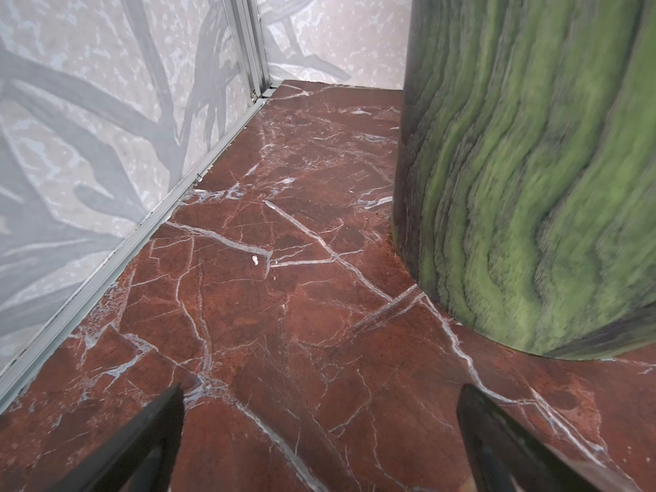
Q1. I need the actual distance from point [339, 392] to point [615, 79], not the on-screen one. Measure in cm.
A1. 16.3 cm

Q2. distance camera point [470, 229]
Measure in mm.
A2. 139 mm

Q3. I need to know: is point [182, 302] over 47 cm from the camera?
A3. No

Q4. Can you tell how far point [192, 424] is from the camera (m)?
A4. 0.151 m

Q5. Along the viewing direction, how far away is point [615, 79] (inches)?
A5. 3.2 in

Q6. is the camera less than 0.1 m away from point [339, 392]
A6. No

